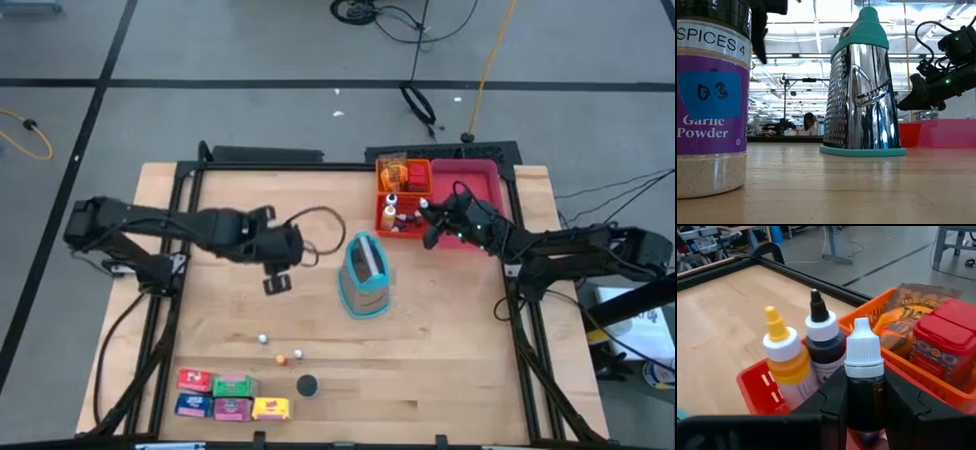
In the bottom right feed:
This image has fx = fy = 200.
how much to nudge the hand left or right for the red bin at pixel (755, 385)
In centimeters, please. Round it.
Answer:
9 centimeters to the left, approximately.
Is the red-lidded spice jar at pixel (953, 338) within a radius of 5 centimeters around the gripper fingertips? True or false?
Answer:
False.
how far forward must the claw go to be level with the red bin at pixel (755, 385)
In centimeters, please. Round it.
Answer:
About 7 centimeters, forward only.
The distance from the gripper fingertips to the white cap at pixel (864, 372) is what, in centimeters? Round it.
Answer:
About 2 centimeters from the white cap at pixel (864, 372).
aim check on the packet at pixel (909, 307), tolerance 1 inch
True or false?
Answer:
False.
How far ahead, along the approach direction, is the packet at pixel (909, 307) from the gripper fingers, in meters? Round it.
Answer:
0.16 meters forward.
